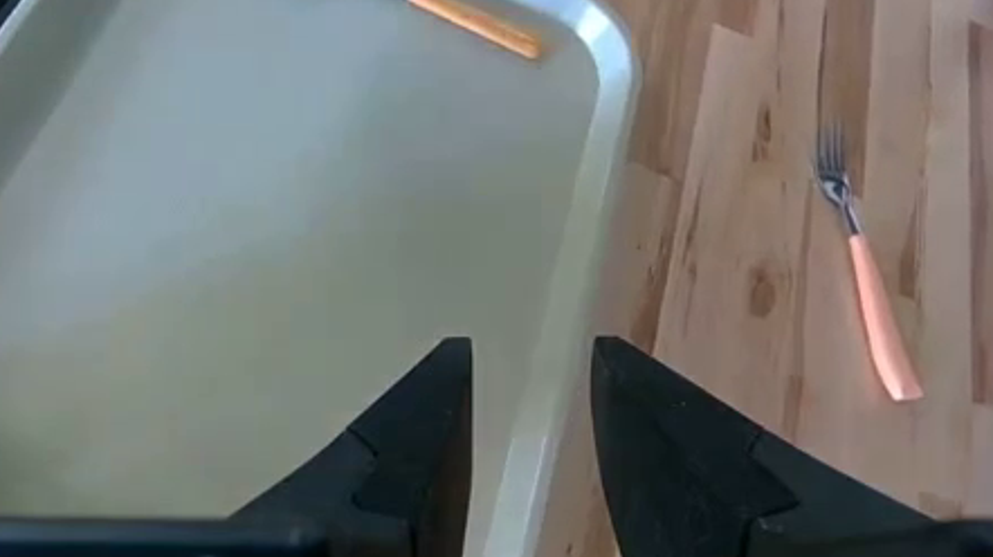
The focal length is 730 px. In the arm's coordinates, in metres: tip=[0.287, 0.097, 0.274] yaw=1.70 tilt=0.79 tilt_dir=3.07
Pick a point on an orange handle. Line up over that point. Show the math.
Orange handle: at (886, 342)
Going straight down, the gripper lands at: (387, 512)
Offset right in the picture ≈ 0.315 m
Offset up in the picture ≈ 0.106 m
Picture right, in the arm's axes = (cos(yaw), sin(yaw)) = (cos(1.70), sin(1.70)) = (-0.129, 0.992)
Picture up, in the arm's axes = (-sin(yaw), cos(yaw)) = (-0.992, -0.129)
Move = offset right × picture right + offset up × picture up = 0.315 × (-0.129, 0.992) + 0.106 × (-0.992, -0.129) = (-0.146, 0.299) m
Goal = tip + move = (0.287, 0.097) + (-0.146, 0.299) = (0.141, 0.396) m
Distance to move = √((-0.146)² + 0.299²) = 0.333 m
Already lined up (within 0.02 m)? 0.333 ≥ 0.02, so no
